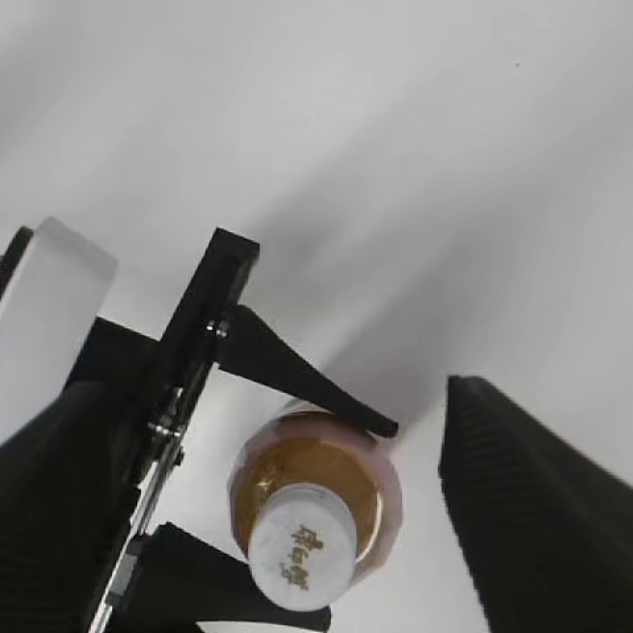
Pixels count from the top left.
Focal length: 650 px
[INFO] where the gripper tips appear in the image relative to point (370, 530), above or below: above
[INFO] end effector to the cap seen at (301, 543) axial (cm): 3.1
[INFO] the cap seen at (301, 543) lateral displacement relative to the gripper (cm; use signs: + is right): 0.7
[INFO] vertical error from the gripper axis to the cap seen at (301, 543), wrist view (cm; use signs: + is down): 6.0
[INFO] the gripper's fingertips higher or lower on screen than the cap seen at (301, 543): higher
